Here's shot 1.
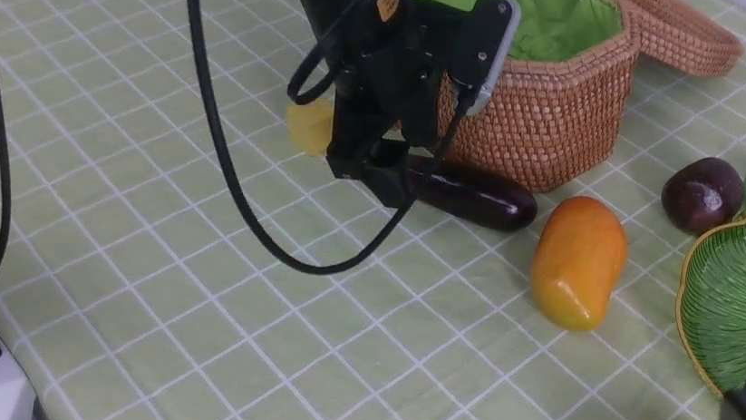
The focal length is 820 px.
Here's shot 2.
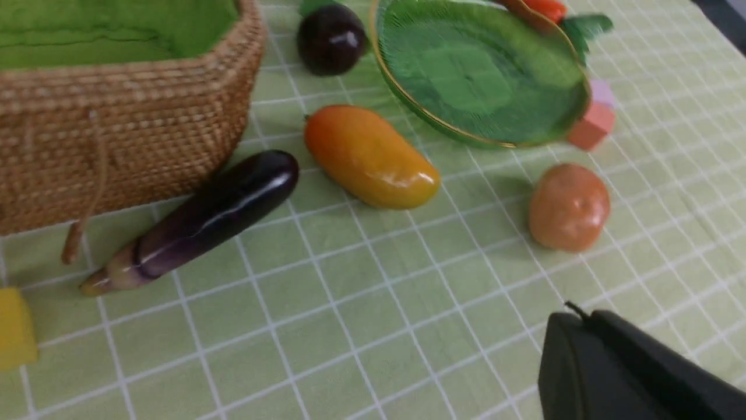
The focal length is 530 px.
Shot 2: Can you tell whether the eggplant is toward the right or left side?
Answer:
left
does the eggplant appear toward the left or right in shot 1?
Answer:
right
